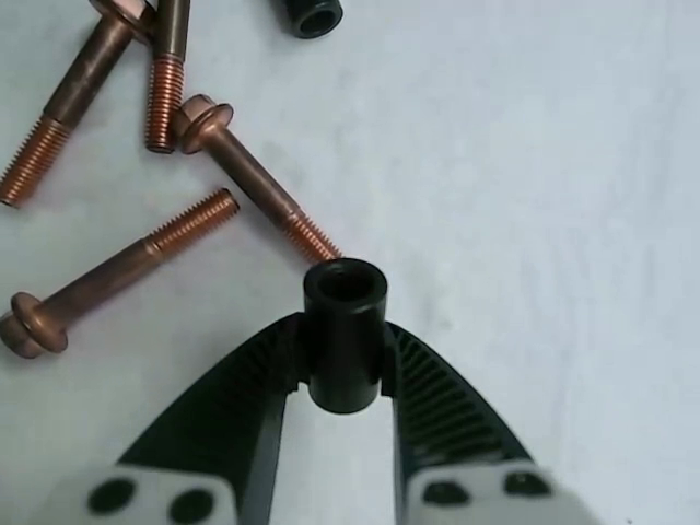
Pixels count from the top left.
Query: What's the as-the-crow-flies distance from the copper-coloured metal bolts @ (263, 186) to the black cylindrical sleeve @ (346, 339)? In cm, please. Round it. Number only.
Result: 6
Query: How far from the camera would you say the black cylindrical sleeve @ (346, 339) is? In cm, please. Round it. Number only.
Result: 12
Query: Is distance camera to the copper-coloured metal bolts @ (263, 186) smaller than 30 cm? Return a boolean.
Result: True
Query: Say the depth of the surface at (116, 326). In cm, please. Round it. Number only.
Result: 15
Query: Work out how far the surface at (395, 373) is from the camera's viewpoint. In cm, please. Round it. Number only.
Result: 11
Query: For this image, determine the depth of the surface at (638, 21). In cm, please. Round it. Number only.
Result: 18
